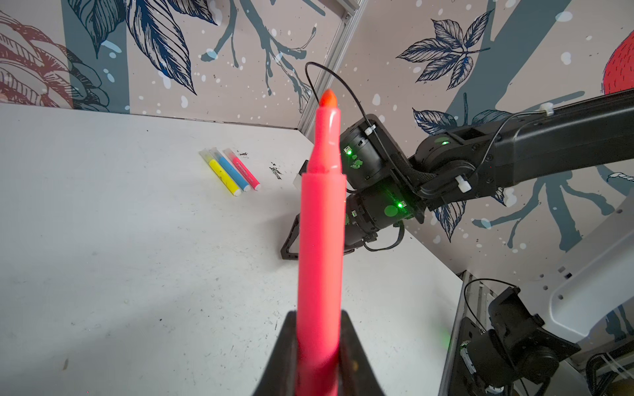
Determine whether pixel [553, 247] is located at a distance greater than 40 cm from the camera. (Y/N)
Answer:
Y
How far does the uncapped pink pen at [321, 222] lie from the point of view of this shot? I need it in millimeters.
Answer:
Estimated at 68 mm.
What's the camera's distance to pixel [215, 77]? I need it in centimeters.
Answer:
About 59.3 cm from the camera.
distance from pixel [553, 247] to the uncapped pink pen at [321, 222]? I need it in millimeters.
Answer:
I get 725 mm.
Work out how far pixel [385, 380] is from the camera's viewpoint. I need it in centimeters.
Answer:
30.0 cm, roughly.
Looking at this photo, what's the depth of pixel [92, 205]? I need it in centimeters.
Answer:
About 29.3 cm from the camera.
